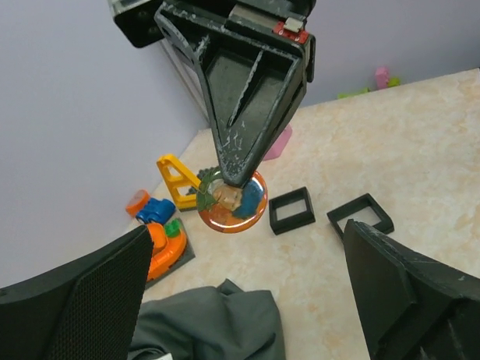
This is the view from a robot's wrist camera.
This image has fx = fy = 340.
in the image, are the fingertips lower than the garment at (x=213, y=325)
no
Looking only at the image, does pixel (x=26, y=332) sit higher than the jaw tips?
no
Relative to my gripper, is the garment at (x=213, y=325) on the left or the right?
left
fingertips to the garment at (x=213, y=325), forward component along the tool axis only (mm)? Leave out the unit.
48
